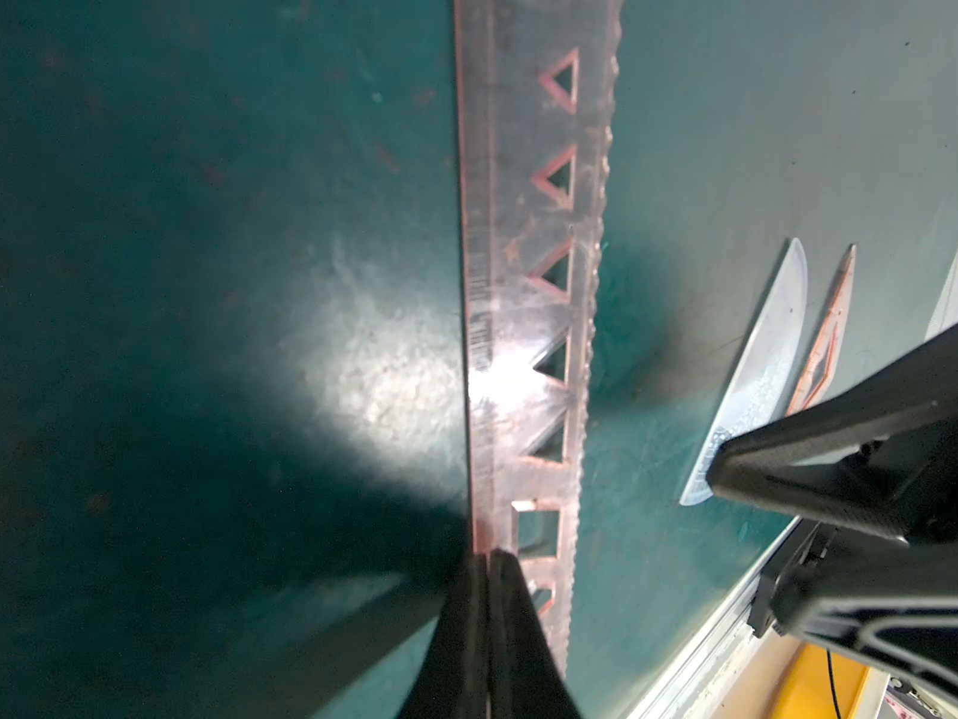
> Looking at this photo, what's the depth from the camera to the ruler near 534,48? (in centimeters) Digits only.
6.5
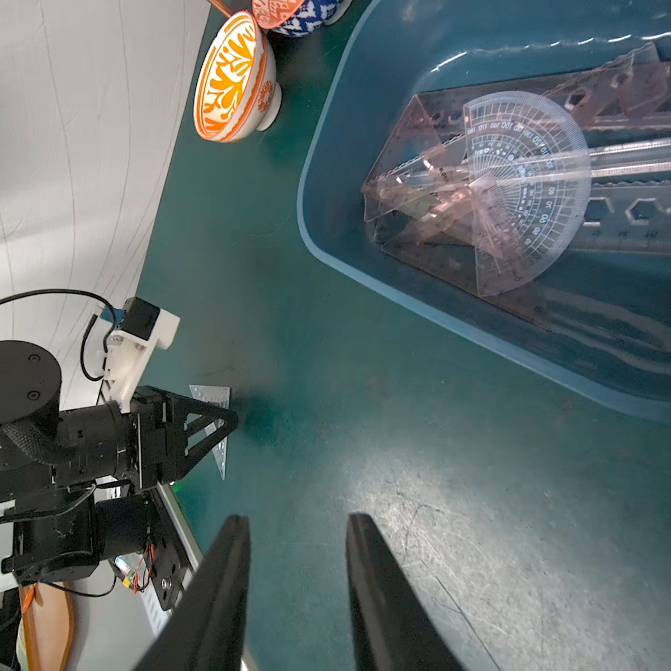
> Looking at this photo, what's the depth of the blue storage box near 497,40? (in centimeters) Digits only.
22.1
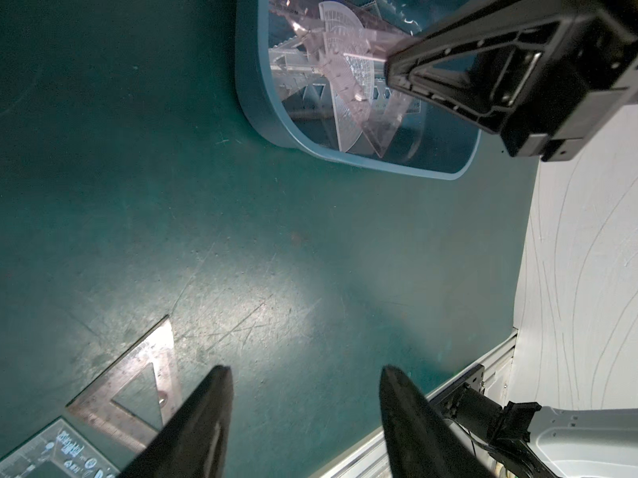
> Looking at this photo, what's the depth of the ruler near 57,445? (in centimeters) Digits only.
15.9
